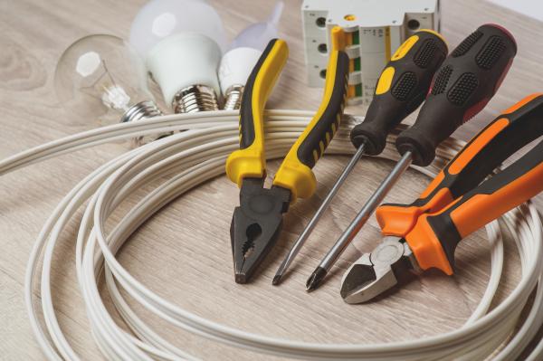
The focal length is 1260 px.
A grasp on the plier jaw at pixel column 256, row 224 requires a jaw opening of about 3 centimeters.
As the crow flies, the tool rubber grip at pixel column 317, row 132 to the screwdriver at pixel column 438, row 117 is 7 centimeters.
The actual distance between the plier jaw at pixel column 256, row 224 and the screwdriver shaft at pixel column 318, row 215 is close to 3 centimeters.
